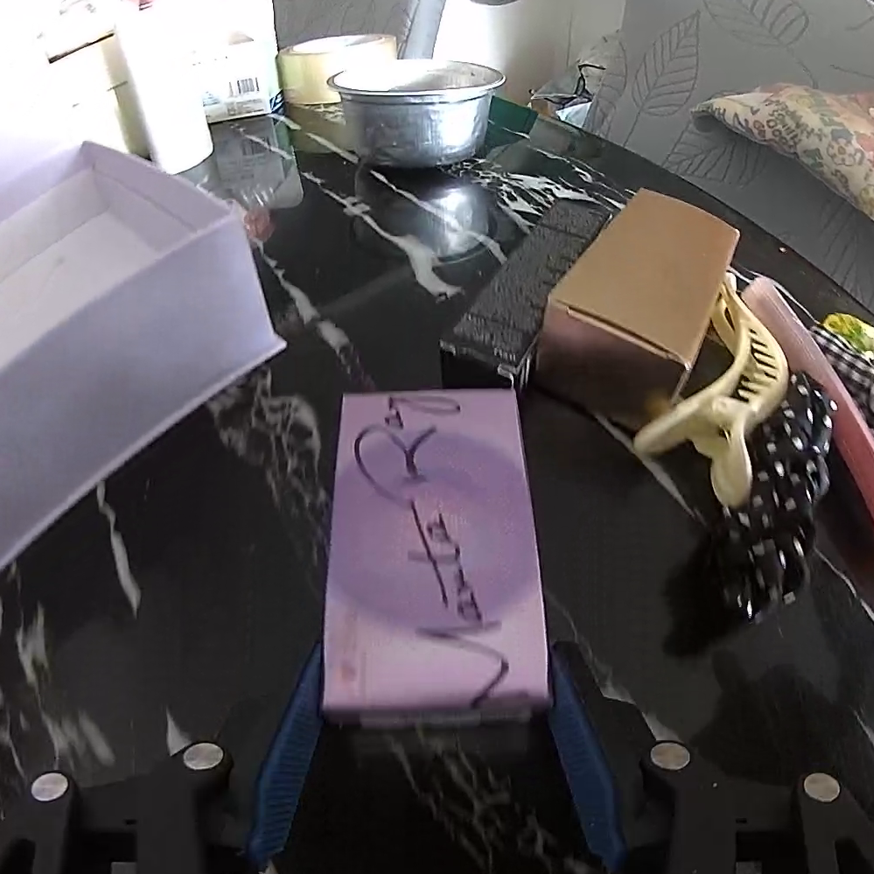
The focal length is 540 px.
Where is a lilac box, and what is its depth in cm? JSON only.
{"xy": [434, 606], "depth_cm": 12.0}
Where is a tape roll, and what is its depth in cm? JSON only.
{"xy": [308, 65], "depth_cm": 31.5}
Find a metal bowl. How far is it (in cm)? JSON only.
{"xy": [410, 112], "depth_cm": 21.5}
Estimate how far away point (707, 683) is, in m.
0.12
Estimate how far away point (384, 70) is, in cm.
24.8
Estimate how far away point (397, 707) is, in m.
0.11
